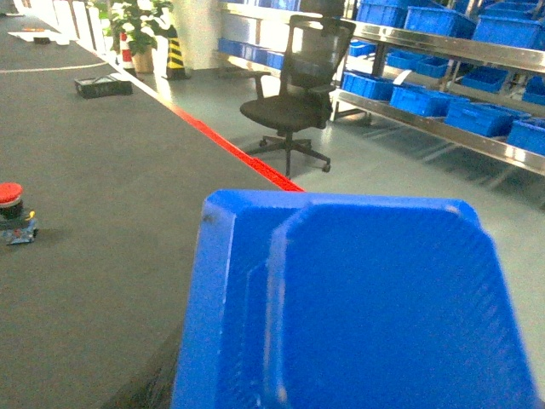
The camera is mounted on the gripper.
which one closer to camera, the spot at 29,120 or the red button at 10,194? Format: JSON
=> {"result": "red button at 10,194"}
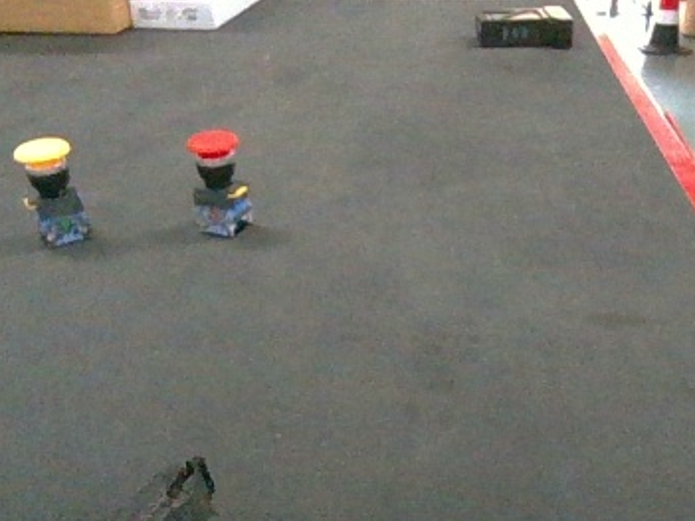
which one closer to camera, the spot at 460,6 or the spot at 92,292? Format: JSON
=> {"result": "spot at 92,292"}
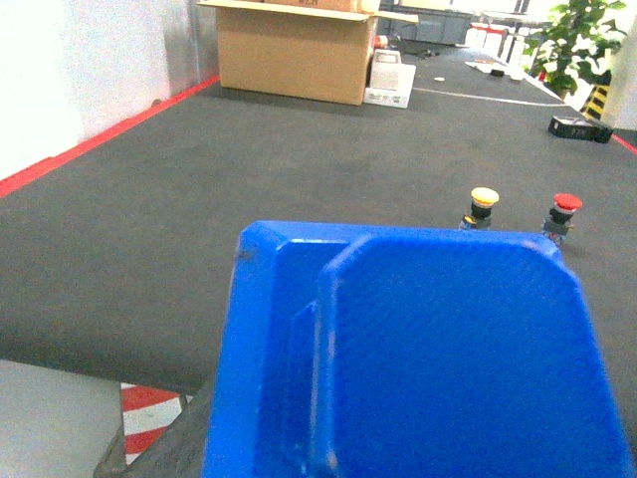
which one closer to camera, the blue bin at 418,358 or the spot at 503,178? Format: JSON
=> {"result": "blue bin at 418,358"}
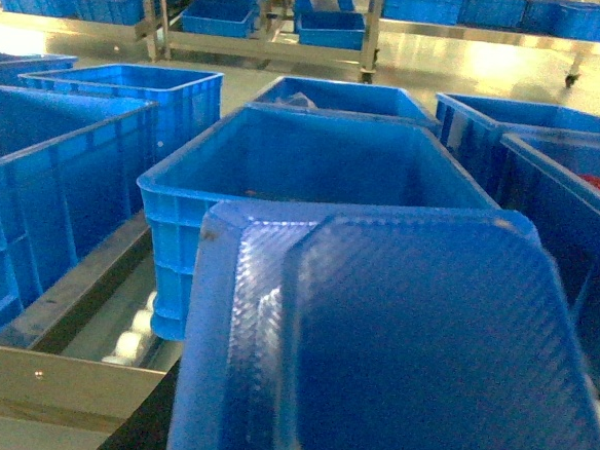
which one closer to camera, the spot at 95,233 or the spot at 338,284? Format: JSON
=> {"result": "spot at 338,284"}
